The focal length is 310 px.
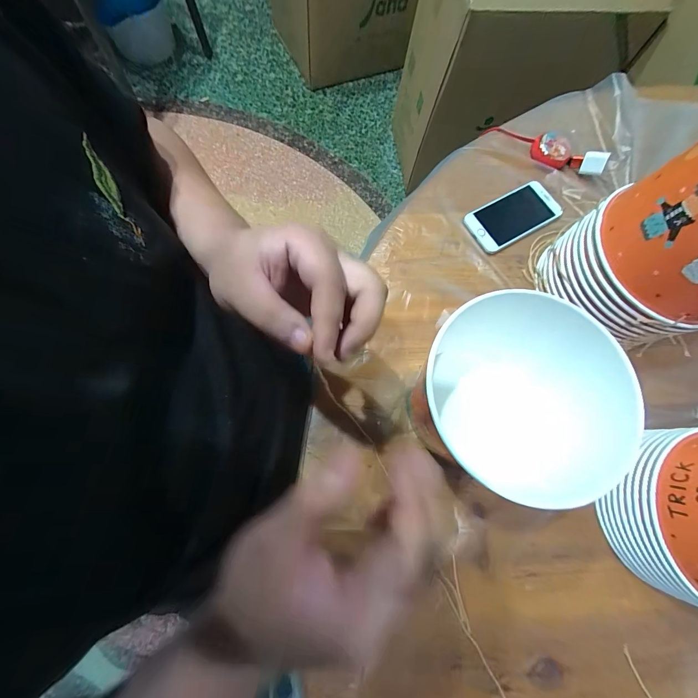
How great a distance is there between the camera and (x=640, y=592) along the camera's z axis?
32.0 centimetres

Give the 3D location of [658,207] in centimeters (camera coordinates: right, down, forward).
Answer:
(26.2, -12.0, 26.6)

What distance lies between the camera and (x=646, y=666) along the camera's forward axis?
303 millimetres

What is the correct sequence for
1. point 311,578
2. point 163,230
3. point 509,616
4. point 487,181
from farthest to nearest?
1. point 487,181
2. point 509,616
3. point 163,230
4. point 311,578

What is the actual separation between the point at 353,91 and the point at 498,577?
75.02 inches

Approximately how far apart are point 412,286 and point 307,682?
413 mm

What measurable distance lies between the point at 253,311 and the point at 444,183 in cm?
39.5

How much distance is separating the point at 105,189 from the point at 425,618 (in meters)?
0.437

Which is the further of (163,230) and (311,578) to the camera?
(163,230)

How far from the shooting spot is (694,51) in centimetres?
86.1

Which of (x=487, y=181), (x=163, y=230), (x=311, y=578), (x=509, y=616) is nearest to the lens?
(x=311, y=578)

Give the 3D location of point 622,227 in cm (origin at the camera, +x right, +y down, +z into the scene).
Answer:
(25.6, -11.4, 29.5)

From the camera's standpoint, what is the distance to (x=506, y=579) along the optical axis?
0.318 metres

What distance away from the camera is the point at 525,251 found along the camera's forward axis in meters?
0.421

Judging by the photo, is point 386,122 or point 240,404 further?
point 386,122

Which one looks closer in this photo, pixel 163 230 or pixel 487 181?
pixel 163 230

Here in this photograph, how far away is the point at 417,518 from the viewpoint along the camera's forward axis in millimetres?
162

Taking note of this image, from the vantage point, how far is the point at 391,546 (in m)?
0.154

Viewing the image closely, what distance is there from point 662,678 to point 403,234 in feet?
1.745

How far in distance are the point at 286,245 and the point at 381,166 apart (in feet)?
4.720

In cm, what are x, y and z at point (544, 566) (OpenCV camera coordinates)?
(20.2, 22.4, 32.4)

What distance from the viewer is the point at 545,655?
303 millimetres

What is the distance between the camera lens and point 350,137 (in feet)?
4.765
